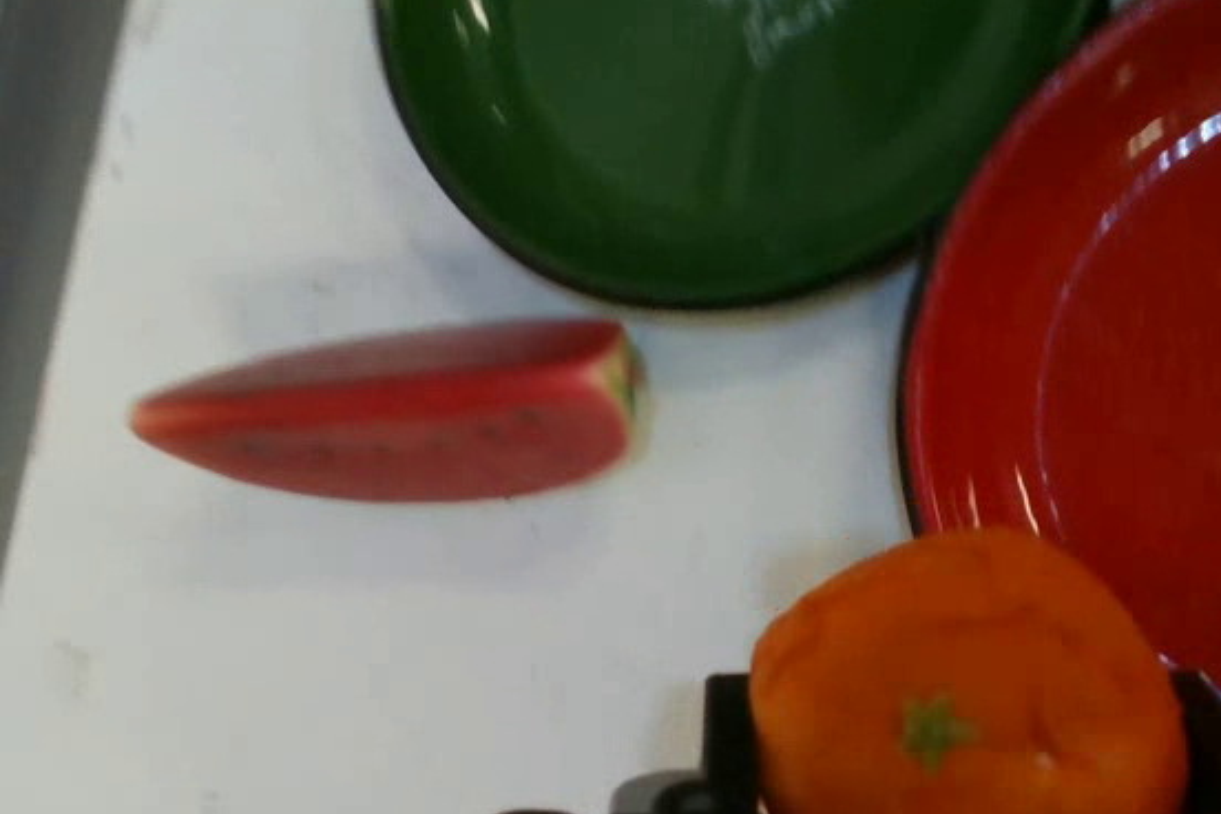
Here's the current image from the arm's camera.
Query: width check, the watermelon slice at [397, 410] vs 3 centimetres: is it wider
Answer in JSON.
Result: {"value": true}
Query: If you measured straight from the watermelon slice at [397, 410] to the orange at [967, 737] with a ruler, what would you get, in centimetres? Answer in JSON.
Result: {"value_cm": 24.7}
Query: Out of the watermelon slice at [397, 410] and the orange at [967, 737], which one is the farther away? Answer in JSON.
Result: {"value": "watermelon slice"}
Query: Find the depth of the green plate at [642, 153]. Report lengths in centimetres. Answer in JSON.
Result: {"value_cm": 41.5}
